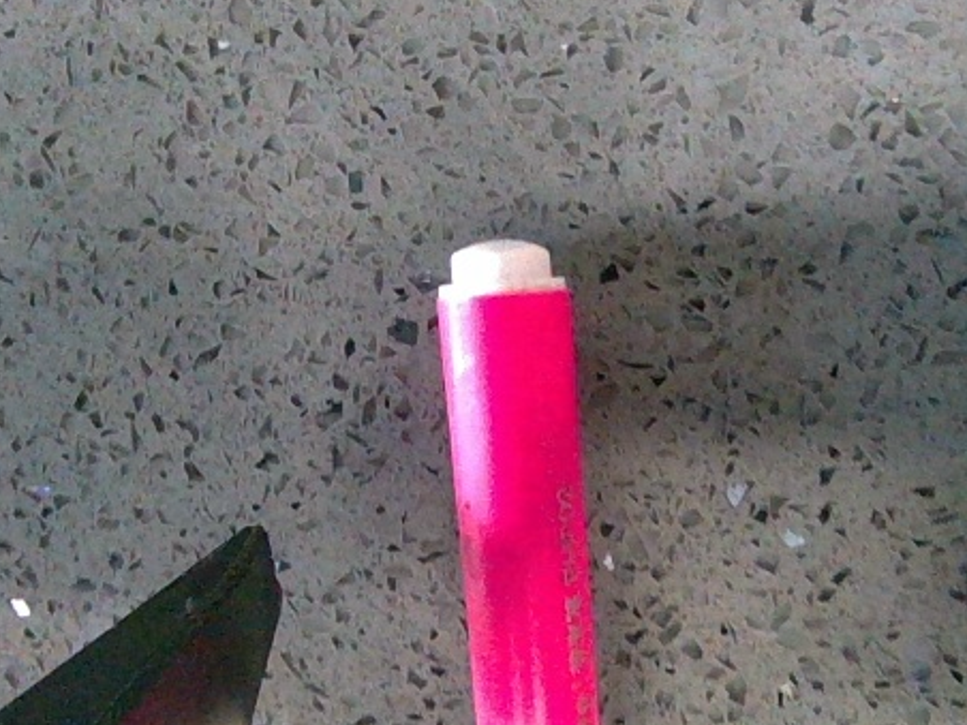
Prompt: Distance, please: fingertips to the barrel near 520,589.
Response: Around 0.4 inches to the barrel near 520,589.

